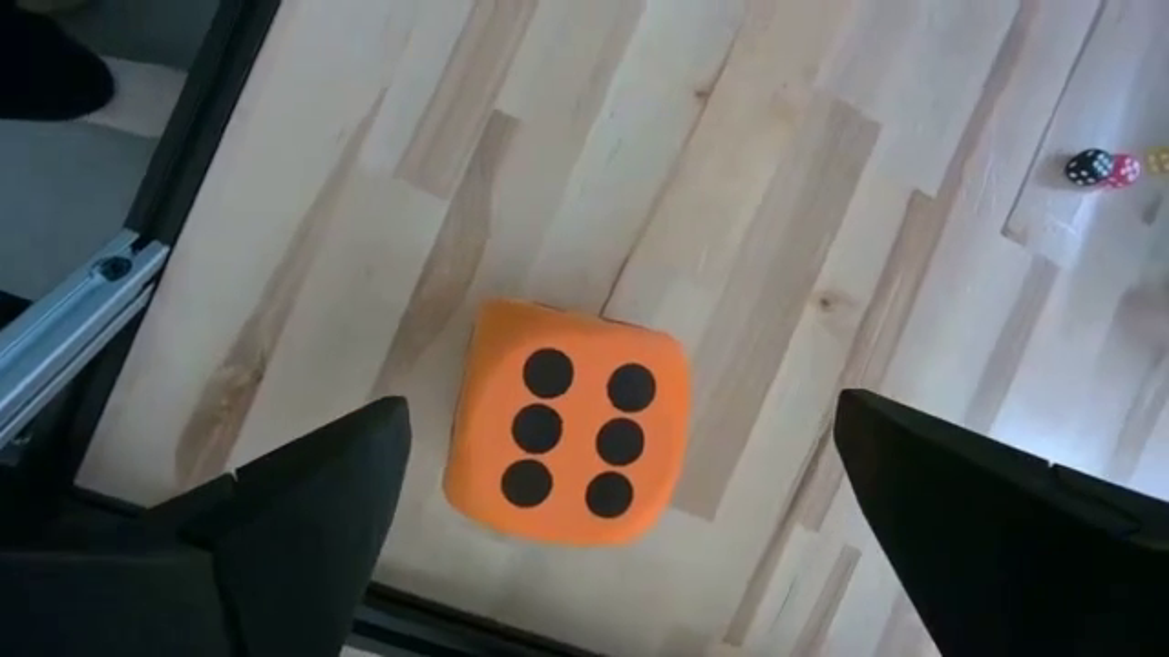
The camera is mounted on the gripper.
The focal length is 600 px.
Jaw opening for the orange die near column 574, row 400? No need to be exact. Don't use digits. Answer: eighty-one millimetres
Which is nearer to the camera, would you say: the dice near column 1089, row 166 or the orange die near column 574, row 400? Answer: the orange die
